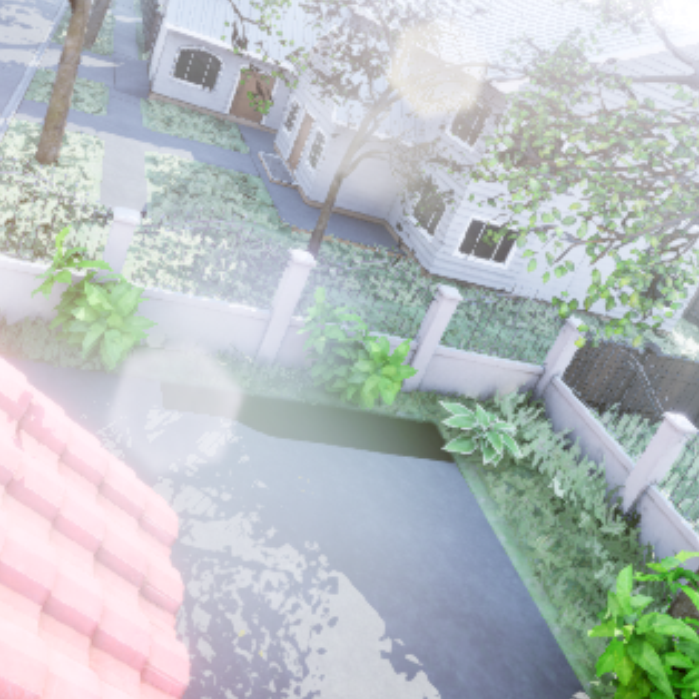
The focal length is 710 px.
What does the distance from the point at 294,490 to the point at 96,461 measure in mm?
6988

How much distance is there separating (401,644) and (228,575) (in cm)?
245

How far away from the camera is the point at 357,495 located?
1239 centimetres

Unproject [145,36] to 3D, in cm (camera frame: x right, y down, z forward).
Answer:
(-1154, -1764, 3724)

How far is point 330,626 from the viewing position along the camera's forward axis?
10027 millimetres

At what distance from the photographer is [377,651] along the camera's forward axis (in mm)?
10024

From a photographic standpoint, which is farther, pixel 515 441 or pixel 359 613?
pixel 515 441

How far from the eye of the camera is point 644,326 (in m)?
7.97

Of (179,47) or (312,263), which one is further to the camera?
(179,47)

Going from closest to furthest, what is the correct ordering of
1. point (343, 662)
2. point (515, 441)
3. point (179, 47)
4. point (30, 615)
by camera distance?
point (30, 615)
point (343, 662)
point (515, 441)
point (179, 47)

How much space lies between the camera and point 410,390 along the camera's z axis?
15.7m

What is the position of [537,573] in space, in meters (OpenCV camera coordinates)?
(2.99, 3.43, 12.47)

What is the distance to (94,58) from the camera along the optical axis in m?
30.0

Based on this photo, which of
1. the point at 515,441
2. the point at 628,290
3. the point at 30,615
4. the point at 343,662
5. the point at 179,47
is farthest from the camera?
the point at 179,47

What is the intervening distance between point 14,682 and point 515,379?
14085mm

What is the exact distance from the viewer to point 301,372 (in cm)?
1464

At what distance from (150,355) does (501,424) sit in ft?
22.8

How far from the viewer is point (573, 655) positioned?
11.5 metres

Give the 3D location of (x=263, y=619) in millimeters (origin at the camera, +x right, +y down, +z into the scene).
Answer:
(-1097, 3251, 9682)

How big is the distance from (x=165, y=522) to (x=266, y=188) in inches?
744

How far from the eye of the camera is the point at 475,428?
1468 centimetres

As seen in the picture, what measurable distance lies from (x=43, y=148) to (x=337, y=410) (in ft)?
36.0
